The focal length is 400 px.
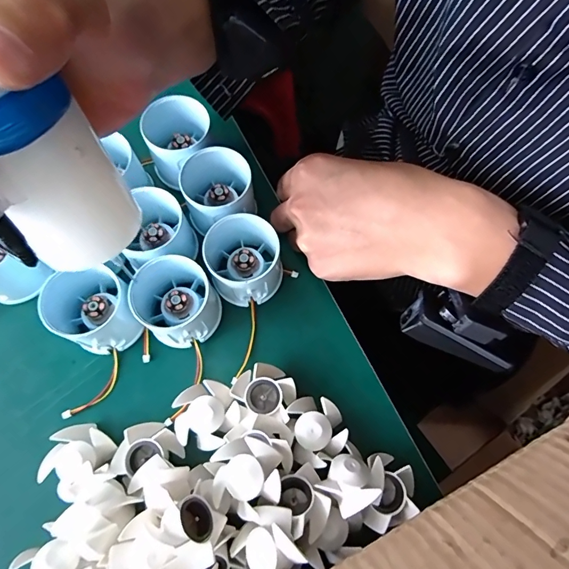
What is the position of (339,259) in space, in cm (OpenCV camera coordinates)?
(3.6, -1.6, 26.3)

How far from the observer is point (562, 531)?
0.582ft

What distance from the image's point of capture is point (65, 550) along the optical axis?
0.759 ft

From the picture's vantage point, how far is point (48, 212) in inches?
6.47

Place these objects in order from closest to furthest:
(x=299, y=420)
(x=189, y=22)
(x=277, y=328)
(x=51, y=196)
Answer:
1. (x=51, y=196)
2. (x=189, y=22)
3. (x=299, y=420)
4. (x=277, y=328)

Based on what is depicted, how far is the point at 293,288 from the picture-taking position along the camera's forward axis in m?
0.314

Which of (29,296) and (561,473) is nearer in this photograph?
(561,473)

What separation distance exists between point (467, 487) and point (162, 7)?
30.7cm

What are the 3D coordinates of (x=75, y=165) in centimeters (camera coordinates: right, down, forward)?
(-8.5, -4.8, 16.2)

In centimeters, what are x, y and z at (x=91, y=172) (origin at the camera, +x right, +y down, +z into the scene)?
(-8.1, -4.7, 16.8)

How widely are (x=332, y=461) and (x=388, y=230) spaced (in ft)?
0.489

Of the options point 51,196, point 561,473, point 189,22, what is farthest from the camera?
point 189,22

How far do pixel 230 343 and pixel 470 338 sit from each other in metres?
0.164

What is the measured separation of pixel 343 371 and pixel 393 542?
0.114 m

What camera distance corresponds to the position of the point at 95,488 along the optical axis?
0.237 metres

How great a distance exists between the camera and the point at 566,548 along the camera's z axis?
0.170 m

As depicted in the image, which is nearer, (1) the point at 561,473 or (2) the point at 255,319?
(1) the point at 561,473

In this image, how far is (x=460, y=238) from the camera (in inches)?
9.07

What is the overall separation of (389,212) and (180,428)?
0.639ft

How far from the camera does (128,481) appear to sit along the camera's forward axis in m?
0.251

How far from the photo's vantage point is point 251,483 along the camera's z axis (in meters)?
0.231

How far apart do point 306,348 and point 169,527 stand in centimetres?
14.3

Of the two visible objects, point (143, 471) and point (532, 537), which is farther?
point (143, 471)
